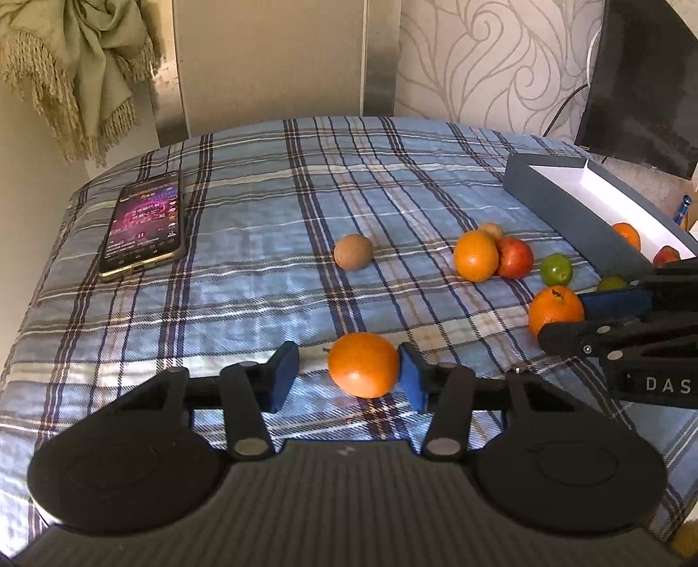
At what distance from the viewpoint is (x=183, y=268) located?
215mm

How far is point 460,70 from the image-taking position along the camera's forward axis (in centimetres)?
50.5

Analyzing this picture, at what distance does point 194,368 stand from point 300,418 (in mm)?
65

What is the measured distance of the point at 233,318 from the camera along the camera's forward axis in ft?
0.61

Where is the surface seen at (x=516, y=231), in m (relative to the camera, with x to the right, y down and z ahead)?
(0.150, -0.038, 0.262)

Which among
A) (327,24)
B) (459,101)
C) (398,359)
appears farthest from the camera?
(459,101)

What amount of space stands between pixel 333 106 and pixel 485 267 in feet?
1.30

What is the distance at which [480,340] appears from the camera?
17.9 cm

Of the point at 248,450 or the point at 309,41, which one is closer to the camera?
the point at 248,450

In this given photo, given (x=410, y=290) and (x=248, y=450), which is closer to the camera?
(x=248, y=450)

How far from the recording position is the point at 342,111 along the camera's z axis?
1.586 feet

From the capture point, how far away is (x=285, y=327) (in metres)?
0.18

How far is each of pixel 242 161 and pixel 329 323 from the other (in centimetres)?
24.6

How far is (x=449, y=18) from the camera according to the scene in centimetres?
43.0

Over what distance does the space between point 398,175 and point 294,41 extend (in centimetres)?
28.3

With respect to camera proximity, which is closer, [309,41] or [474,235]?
[474,235]

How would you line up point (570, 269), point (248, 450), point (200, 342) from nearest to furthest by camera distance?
point (248, 450)
point (200, 342)
point (570, 269)

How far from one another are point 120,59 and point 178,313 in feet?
1.30

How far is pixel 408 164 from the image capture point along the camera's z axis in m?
0.35

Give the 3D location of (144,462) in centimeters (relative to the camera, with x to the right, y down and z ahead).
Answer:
(-4.1, 3.8, 4.8)

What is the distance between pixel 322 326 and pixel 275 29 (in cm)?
44.2

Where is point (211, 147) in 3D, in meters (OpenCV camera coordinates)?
(-0.166, -0.154, 0.350)

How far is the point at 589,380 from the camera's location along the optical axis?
0.481 feet
